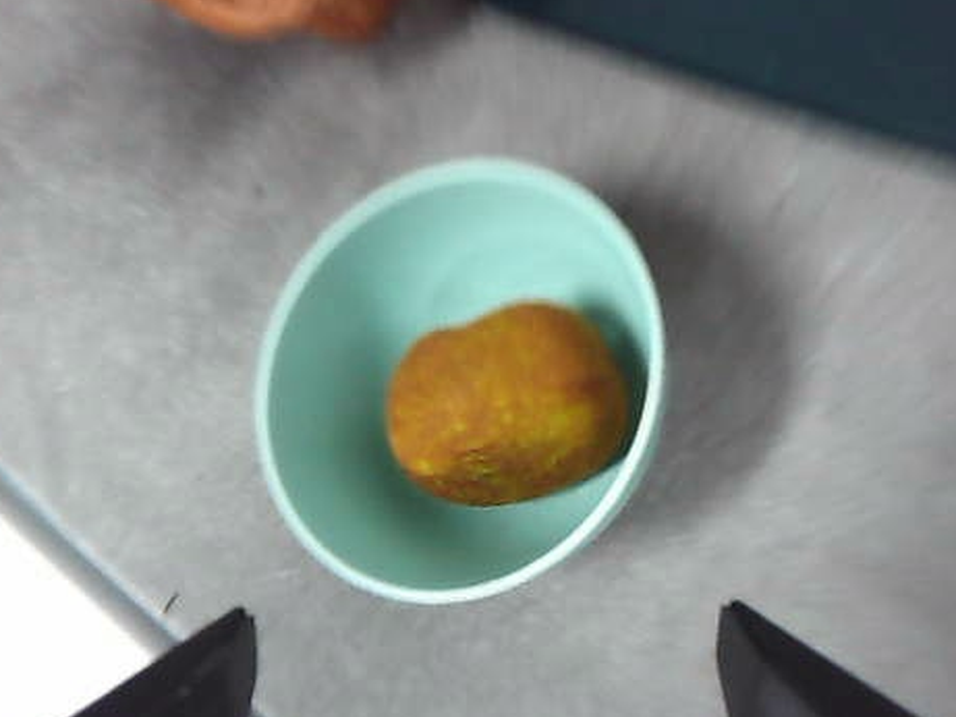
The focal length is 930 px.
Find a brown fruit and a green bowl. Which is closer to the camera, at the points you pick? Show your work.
Brown fruit: at (504, 403), depth ~ 24.8 cm
Green bowl: at (459, 239), depth ~ 27.9 cm
Compare the depths: 24.8 < 27.9
Closer: brown fruit
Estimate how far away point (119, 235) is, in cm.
38.8
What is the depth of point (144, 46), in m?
0.407
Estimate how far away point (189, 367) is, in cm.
35.8
